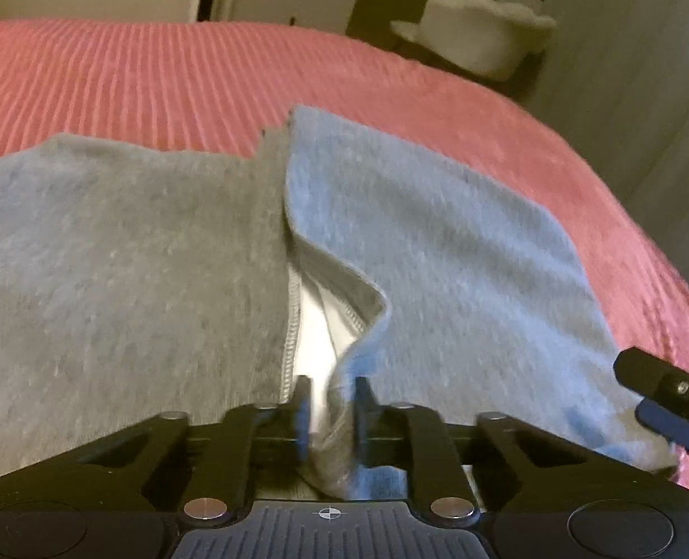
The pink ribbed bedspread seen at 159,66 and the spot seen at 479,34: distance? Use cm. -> 115.5 cm
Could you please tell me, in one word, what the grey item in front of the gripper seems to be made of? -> Fabric
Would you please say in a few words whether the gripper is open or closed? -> Slightly open, with a narrow gap
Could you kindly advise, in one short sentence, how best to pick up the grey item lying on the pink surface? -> Pinch a raised fold or edge gently and lift it slowly.
